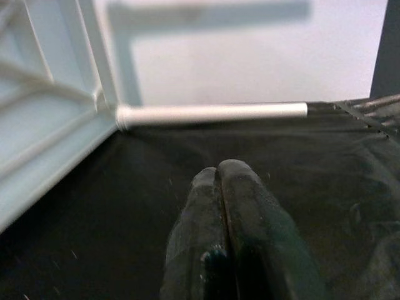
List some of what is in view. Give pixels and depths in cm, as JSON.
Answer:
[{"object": "pale wall", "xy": [250, 56], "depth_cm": 55.7}]

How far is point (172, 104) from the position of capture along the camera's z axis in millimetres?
610

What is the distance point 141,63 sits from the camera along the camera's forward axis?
1.914 feet

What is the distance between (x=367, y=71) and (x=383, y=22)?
0.095 metres

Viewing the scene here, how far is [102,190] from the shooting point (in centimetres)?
32.6

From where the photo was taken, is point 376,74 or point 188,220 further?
point 376,74

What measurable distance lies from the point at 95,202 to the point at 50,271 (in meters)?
0.096

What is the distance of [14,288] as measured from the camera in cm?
19.8

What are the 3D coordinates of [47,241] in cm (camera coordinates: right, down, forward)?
(-14.9, 9.3, 24.5)

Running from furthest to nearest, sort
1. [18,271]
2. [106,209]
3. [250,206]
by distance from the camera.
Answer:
[106,209], [18,271], [250,206]

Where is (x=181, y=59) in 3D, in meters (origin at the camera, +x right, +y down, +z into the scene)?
(-0.042, -0.197, 0.575)

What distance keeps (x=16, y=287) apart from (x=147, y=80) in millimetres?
478

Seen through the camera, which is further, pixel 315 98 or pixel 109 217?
pixel 315 98

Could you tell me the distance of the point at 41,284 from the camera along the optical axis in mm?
204

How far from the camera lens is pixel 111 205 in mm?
303

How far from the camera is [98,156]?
0.406m

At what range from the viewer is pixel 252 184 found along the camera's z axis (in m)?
0.069
